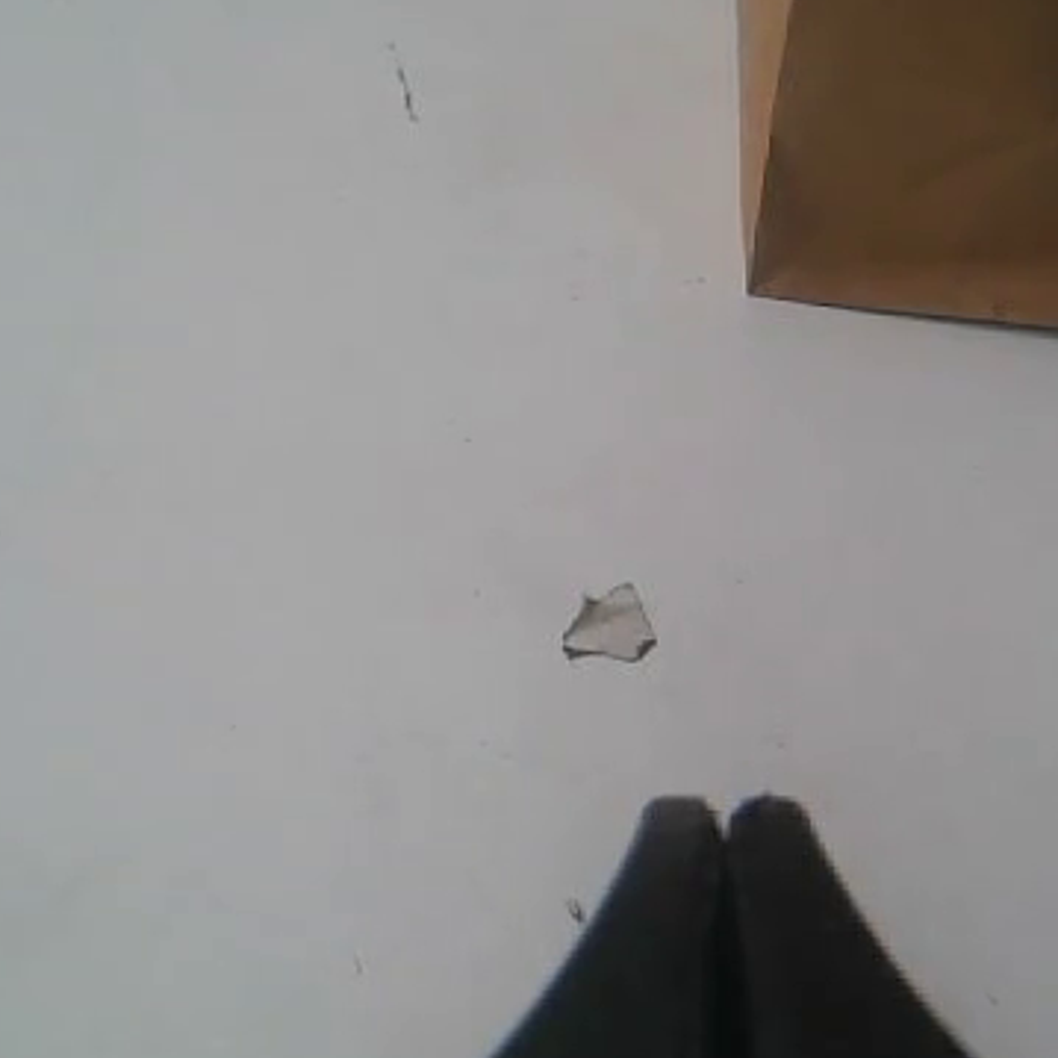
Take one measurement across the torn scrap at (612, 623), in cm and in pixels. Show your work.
Physical span ≈ 1.8 cm
Edge pixels: (573, 623), (649, 623)
Span in pixels = 649 − 573 = 76 px
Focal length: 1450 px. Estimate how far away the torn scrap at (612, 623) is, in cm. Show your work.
Depth = focal length × physical span / span in pixels = 1450 × 1.8 / 76 = 34.3 cm
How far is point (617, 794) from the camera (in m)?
0.30
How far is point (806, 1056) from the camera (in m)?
0.08
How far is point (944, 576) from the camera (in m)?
0.36
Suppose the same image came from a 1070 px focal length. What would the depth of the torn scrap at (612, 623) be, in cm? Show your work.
Depth = focal length × physical span / span in pixels = 1070 × 1.8 / 76 = 25.3 cm
